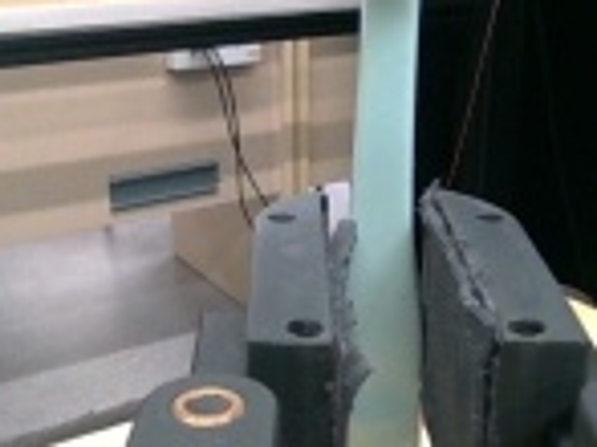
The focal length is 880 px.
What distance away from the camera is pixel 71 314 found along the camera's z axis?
1.947 metres

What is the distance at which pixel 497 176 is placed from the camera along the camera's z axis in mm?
1558

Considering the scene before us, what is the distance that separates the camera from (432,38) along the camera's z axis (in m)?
1.514

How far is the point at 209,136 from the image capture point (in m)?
1.609

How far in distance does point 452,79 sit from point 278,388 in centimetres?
147.4

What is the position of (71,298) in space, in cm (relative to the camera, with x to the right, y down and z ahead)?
(-52.4, 17.3, 202.3)

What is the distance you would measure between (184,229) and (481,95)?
92.9 centimetres

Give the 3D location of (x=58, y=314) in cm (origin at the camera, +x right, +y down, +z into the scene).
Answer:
(-53.1, 20.2, 194.7)

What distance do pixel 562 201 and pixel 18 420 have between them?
1.050 metres

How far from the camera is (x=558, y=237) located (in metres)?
1.628

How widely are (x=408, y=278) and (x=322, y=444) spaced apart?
0.026 meters

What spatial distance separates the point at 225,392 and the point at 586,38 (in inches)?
59.96

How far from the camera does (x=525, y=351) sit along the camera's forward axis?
7.7cm

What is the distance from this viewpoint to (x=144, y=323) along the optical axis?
1.902 meters

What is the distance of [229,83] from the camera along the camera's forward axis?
5.214ft

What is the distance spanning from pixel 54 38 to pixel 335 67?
2.199ft

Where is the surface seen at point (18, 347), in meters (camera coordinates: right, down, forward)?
(-0.575, 0.254, 1.800)

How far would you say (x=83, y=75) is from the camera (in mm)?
1454
